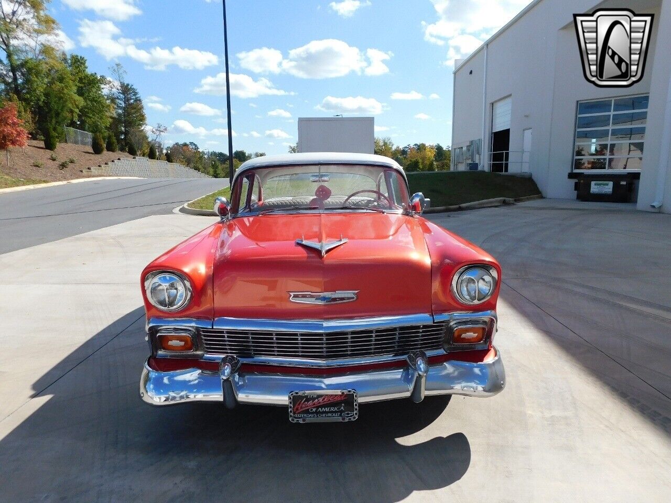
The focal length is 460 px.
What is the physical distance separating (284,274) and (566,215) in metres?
11.7

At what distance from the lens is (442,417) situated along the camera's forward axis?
2.78 meters

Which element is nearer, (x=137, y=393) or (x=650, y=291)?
(x=137, y=393)

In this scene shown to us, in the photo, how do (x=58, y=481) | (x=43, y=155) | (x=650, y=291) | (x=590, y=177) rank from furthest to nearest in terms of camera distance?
(x=43, y=155) → (x=590, y=177) → (x=650, y=291) → (x=58, y=481)

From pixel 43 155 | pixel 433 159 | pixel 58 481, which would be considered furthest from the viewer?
pixel 433 159

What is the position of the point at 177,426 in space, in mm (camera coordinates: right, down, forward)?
(-931, 1036, 2727)

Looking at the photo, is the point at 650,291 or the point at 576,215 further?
the point at 576,215

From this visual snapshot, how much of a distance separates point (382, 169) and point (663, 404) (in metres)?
2.50

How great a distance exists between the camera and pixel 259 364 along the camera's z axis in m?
2.38

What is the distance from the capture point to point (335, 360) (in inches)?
93.2

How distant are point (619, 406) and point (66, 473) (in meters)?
3.15

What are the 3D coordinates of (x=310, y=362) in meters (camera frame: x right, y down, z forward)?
(-0.13, 0.57, 2.35)

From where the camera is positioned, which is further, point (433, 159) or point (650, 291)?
point (433, 159)

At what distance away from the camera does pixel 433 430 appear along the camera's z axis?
265cm

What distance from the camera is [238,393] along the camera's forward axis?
226 cm

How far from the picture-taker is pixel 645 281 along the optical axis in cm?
564

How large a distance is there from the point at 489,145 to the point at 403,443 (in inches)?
958

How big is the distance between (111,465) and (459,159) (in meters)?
30.7

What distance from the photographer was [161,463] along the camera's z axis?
237 centimetres

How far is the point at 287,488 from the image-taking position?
2.18 meters

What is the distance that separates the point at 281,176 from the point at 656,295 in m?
4.30

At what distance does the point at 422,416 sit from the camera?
2.79m

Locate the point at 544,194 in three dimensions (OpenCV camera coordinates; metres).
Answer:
(7.85, -2.15, 17.30)
